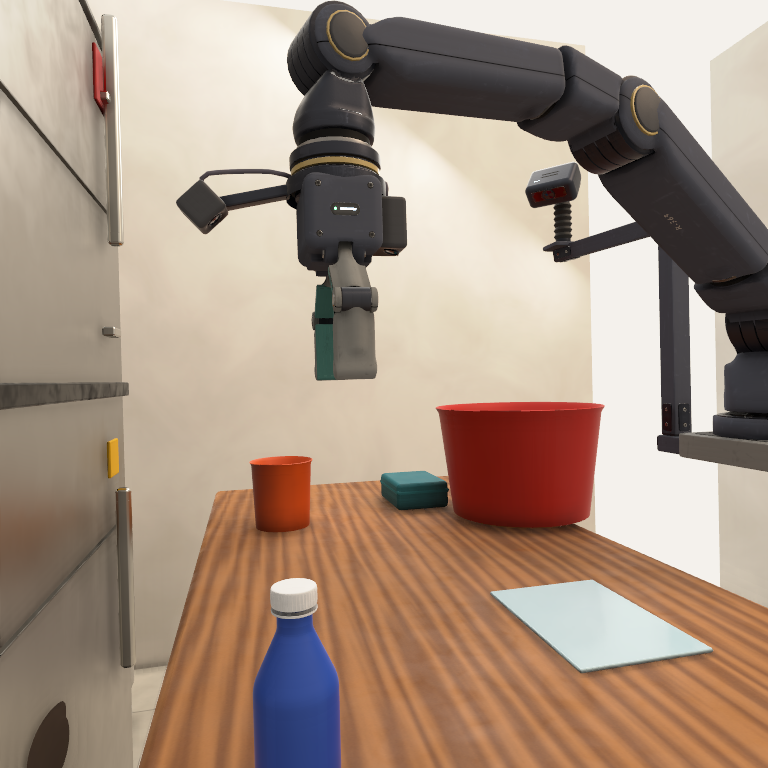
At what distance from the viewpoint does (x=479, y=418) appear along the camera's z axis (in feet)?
2.974

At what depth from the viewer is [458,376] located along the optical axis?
8.024 ft

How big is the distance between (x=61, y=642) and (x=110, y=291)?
0.569 meters

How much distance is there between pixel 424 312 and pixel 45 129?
1817 millimetres

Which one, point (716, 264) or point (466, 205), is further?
point (466, 205)

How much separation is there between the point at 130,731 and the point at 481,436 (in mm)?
852

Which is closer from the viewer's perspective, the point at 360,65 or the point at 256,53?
the point at 360,65

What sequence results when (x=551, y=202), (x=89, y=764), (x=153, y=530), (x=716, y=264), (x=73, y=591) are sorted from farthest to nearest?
(x=153, y=530) → (x=551, y=202) → (x=89, y=764) → (x=73, y=591) → (x=716, y=264)

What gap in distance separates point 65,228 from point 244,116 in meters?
1.709

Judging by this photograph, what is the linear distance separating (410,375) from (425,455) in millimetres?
344

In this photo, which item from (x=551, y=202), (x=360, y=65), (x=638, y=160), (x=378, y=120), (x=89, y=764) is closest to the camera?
(x=360, y=65)

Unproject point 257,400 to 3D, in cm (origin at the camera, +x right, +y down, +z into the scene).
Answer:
(-49.8, 6.5, 225.1)

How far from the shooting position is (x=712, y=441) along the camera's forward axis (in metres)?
0.681

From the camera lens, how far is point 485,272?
2.473 m

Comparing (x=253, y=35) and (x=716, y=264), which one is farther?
(x=253, y=35)

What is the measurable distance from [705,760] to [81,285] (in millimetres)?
871

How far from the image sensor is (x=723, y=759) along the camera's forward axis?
0.360 meters

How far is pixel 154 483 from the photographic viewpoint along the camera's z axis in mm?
2164

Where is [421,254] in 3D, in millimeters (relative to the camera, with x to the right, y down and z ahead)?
(158, -545, 2406)

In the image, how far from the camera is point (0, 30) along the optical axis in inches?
22.21

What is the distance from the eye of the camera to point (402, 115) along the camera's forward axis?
2.384 m

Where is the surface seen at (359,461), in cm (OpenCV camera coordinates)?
(-10.1, 31.8, 234.7)

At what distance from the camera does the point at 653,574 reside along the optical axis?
69.2cm
